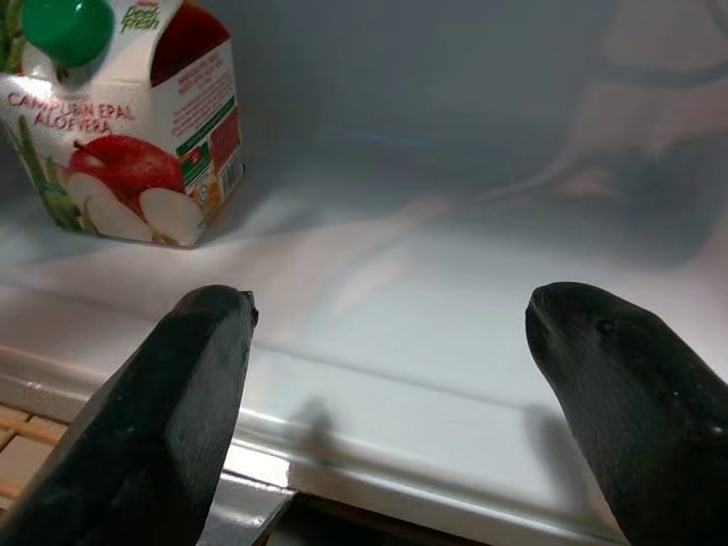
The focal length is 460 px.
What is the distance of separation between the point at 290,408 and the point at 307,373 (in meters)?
0.01

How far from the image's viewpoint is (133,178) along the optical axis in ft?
0.65

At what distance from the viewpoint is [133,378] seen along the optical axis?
0.07 metres

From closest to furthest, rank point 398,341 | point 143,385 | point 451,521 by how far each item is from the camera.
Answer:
point 143,385
point 451,521
point 398,341

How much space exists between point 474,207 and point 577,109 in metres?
0.08

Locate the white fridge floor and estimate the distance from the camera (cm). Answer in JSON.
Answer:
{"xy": [375, 284], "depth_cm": 20.8}

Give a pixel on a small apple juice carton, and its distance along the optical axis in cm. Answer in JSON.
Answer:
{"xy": [126, 126], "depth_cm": 18.2}

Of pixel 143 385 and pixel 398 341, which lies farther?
pixel 398 341

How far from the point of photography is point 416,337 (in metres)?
0.18

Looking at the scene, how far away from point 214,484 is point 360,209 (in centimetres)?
18.8

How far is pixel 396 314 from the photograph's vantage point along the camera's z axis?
0.633 feet

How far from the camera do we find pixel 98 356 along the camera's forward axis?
0.555 ft

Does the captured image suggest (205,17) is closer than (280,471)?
No

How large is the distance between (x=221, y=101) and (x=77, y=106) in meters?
0.06

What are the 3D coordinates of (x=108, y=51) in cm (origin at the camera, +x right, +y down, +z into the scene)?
(-9.6, -8.1, 17.2)

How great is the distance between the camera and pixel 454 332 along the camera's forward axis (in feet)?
0.60

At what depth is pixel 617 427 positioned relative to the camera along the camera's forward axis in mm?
71

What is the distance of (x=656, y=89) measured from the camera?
239 millimetres

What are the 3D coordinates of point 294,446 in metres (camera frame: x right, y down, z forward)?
(-0.022, 0.058, 0.147)
